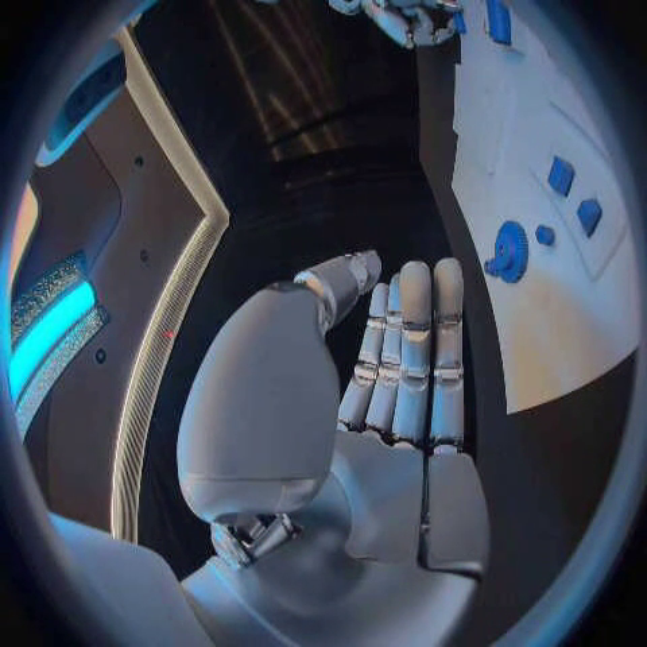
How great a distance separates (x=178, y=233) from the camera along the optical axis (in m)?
1.060

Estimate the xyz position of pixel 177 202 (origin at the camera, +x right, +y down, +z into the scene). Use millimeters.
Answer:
(-1130, -735, 1009)

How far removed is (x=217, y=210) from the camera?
132.1 cm

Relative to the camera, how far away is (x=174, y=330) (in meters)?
0.965

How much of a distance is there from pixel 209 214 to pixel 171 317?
78.3 centimetres

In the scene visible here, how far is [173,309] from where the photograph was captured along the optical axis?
0.979m

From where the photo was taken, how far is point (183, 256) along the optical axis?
1.086 m

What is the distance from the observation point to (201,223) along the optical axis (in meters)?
1.238

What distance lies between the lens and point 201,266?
1180 millimetres

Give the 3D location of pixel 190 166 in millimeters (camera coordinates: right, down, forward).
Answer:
(-1038, -963, 983)

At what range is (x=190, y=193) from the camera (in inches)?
43.36

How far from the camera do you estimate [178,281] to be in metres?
1.034

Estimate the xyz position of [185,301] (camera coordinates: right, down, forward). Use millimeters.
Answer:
(-976, -128, 1053)
